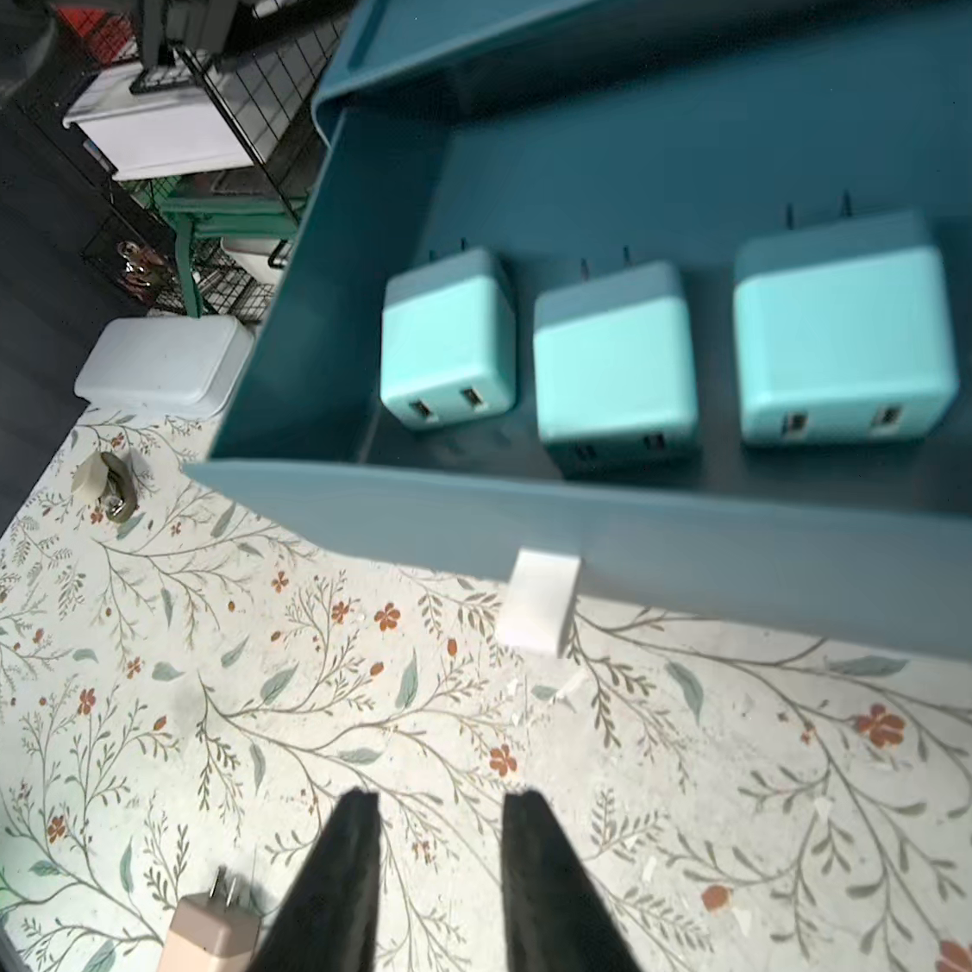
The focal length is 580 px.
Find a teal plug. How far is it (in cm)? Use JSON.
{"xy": [847, 372], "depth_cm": 12.6}
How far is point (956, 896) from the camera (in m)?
0.208
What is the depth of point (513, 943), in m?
0.076
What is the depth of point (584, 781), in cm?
27.3
